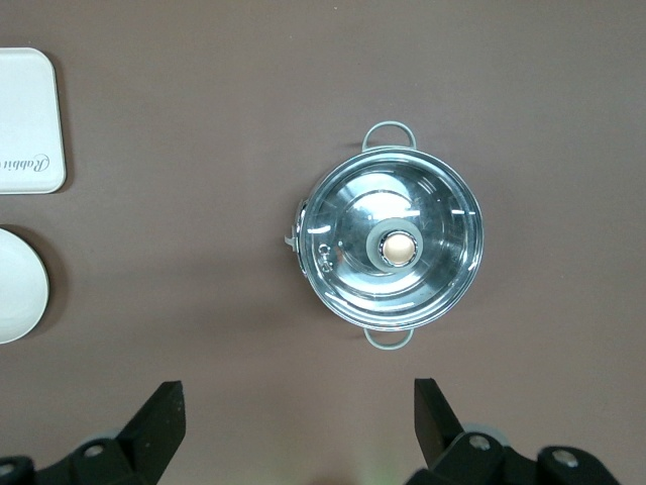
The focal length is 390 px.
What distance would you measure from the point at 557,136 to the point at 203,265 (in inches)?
24.13

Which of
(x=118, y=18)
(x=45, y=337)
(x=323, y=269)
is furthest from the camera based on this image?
(x=45, y=337)

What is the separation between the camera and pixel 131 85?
611mm

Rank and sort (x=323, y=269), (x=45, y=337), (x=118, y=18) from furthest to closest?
1. (x=45, y=337)
2. (x=118, y=18)
3. (x=323, y=269)

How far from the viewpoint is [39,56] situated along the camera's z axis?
602 mm

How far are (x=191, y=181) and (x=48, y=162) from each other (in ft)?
0.754

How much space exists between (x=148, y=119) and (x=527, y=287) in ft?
2.229

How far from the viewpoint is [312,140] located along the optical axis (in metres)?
0.623

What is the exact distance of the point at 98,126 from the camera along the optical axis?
0.620 meters

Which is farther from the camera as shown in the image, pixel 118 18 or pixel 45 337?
pixel 45 337

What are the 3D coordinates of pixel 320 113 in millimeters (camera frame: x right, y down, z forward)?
(-8, -206, 617)

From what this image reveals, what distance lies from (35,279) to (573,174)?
0.906 meters

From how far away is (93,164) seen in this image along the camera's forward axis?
62.8 cm

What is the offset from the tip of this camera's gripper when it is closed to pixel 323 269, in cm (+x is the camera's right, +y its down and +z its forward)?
(0.8, -2.5, 38.2)

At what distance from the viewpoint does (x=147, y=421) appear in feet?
0.391

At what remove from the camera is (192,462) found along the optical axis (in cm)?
70.0

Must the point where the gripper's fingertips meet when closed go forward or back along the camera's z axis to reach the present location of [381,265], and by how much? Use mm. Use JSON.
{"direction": "forward", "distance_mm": 306}

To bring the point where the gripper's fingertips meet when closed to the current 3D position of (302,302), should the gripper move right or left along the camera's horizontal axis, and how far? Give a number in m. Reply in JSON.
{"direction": "left", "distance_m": 0.028}

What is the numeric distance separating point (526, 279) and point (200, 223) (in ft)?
1.809

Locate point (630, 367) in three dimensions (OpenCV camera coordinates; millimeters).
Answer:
(532, 215, 675)

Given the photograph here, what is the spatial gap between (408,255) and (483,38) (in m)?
0.393

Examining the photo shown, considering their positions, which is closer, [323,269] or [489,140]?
[323,269]

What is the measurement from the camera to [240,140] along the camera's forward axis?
623 millimetres

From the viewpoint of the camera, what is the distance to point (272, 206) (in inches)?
25.12

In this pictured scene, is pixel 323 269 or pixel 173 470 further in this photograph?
pixel 173 470

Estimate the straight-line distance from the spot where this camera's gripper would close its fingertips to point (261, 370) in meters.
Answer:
0.546

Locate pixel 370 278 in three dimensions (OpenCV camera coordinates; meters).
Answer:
(0.066, 0.050, 0.568)
